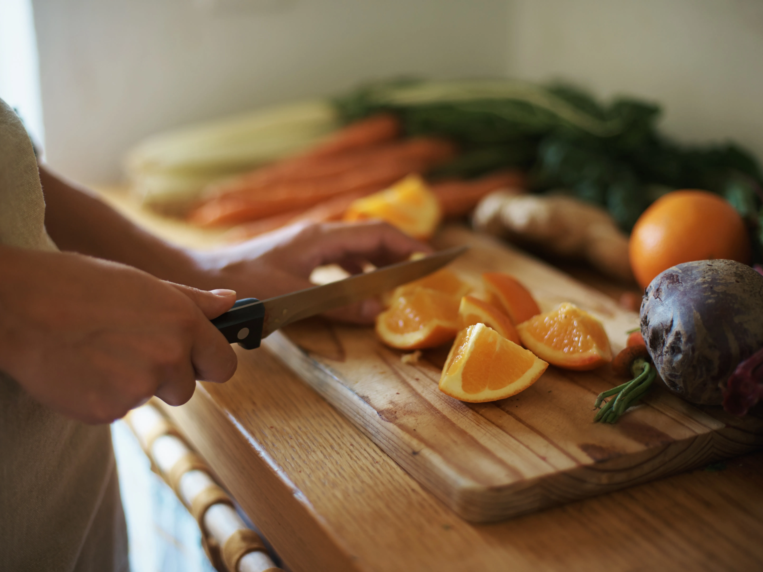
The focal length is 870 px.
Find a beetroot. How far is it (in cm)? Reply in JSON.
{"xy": [706, 324], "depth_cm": 42.7}
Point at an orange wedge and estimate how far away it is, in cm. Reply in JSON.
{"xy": [487, 366], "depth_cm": 46.2}
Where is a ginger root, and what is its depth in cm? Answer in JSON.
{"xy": [556, 227], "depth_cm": 67.4}
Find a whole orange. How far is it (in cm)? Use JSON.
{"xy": [686, 233], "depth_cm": 54.6}
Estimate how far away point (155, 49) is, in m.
0.913
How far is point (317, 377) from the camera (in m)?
0.515
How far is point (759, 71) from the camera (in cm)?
67.9
